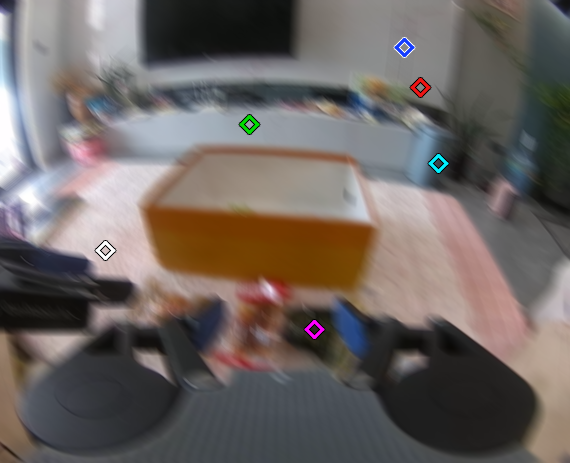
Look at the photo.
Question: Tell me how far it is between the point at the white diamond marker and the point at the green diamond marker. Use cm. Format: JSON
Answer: {"value_cm": 147.7}

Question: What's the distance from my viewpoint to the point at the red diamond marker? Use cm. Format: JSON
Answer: {"value_cm": 148.7}

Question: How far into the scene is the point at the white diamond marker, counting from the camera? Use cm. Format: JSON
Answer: {"value_cm": 39.1}

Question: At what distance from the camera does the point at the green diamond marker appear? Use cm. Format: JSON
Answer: {"value_cm": 164.0}

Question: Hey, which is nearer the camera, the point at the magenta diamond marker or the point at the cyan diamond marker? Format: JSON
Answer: {"value": "point at the magenta diamond marker"}

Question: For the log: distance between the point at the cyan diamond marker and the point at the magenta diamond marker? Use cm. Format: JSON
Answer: {"value_cm": 156.4}

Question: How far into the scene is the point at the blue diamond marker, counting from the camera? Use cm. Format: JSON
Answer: {"value_cm": 131.6}

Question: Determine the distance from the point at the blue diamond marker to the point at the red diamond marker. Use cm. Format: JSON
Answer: {"value_cm": 32.2}

